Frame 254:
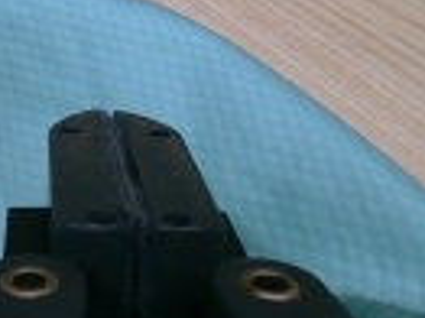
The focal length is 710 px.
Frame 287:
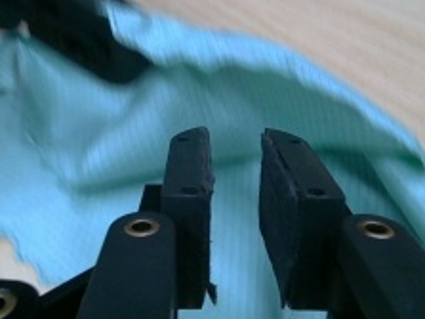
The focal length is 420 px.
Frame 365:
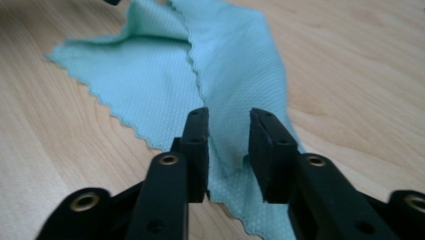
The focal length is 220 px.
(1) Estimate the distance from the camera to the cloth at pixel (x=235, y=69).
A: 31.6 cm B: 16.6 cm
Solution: B: 16.6 cm
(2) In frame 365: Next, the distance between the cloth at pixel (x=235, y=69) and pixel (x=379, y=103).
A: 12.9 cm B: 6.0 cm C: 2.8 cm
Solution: A: 12.9 cm
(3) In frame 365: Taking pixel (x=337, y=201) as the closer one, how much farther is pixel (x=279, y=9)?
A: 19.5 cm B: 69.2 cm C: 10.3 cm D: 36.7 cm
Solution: A: 19.5 cm
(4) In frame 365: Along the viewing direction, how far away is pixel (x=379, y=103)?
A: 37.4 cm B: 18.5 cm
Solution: B: 18.5 cm
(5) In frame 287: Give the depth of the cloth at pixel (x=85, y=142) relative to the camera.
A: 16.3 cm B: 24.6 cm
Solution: A: 16.3 cm
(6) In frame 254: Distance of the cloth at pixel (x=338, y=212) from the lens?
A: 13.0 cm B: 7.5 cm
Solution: A: 13.0 cm
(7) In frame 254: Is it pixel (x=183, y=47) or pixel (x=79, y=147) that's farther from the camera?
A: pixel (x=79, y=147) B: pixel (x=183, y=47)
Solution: B: pixel (x=183, y=47)
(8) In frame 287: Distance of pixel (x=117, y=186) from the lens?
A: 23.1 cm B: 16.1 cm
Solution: B: 16.1 cm
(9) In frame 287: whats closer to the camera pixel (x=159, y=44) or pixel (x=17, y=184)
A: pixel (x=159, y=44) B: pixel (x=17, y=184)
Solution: A: pixel (x=159, y=44)
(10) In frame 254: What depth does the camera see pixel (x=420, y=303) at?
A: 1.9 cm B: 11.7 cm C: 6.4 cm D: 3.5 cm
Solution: B: 11.7 cm
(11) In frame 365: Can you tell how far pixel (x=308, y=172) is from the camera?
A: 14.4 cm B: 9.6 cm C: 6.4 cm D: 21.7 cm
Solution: C: 6.4 cm
